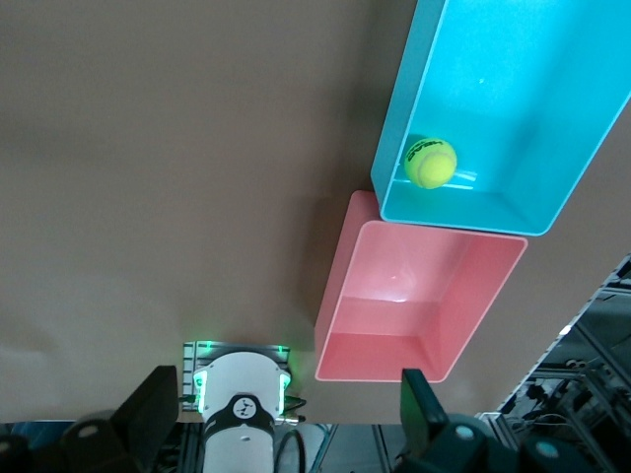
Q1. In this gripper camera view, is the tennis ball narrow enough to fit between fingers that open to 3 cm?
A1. Nope.

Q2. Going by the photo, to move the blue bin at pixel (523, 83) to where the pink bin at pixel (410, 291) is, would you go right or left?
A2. Left.

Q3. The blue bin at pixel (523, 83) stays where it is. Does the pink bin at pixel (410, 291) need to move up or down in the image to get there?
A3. Up.

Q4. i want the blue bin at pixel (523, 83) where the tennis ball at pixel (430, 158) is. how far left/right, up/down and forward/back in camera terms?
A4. Left: 12.7 cm, down: 10.2 cm, back: 1.6 cm.

